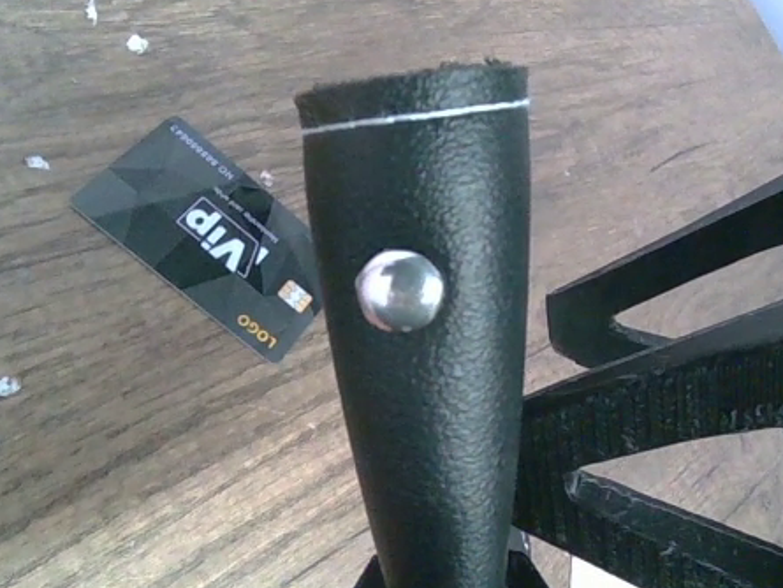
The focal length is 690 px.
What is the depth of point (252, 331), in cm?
23.9
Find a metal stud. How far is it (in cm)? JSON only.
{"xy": [398, 284], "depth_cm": 5.4}
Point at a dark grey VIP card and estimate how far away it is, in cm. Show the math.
Pixel: (176, 203)
Opposite edges: (120, 158), (315, 314)
Span in the image = √((315 − 120)² + (314 − 158)²) = 250 px
Real span ≈ 8.5 cm
Depth = focal length × real span ÷ span in the image = 690 × 8.5 ÷ 250 = 23.5 cm
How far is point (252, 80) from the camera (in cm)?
27.2
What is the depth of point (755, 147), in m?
0.467
